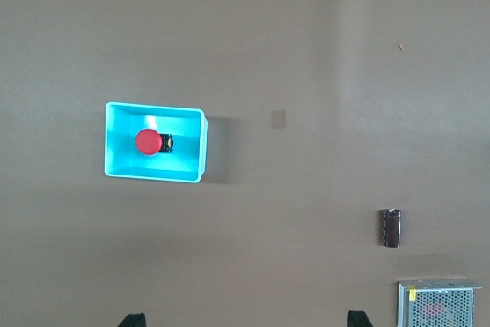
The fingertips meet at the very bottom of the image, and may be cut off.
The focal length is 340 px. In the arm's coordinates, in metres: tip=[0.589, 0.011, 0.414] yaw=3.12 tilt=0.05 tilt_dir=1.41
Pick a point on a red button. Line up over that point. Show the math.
Red button: at (148, 139)
Going straight down, the gripper lands at: (267, 193)
Offset right in the picture ≈ -0.171 m
Offset up in the picture ≈ 0.094 m
Picture right, in the arm's axes = (cos(yaw), sin(yaw)) = (cos(3.12), sin(3.12)) = (-1.000, 0.022)
Picture up, in the arm's axes = (-sin(yaw), cos(yaw)) = (-0.022, -1.000)
Move = offset right * picture right + offset up * picture up = -0.171 * (-1.000, 0.022) + 0.094 * (-0.022, -1.000) = (0.169, -0.098) m
Goal = tip + move = (0.589, 0.011) + (0.169, -0.098) = (0.758, -0.087) m
Length of the move = sqrt(0.169^2 + (-0.098)^2) = 0.195 m
Lined up to begin with (within 0.02 m)? 0.195 >= 0.02, so no
